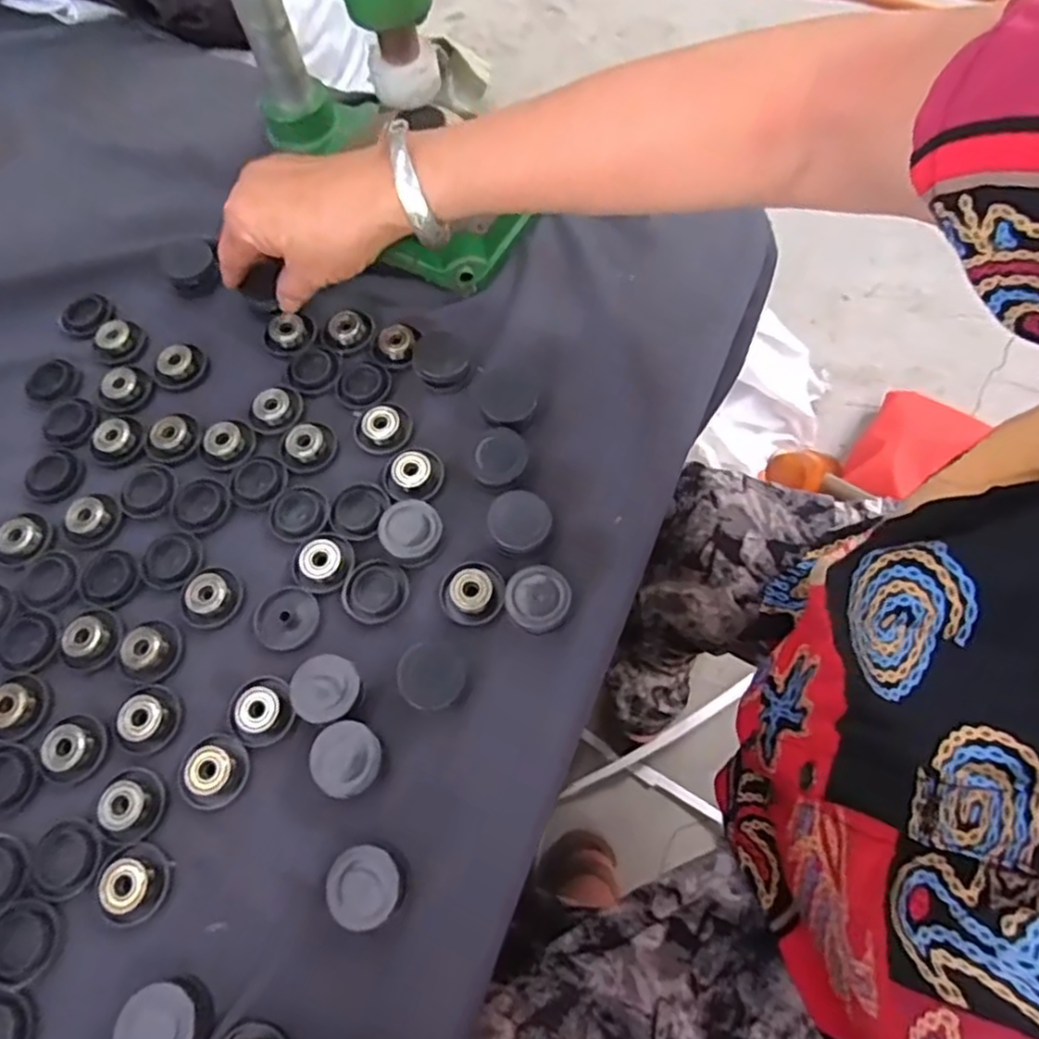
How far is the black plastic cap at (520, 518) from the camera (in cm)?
37.1
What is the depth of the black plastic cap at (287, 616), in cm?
36.6
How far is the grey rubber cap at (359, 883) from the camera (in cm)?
31.0
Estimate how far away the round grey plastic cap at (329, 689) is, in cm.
34.2
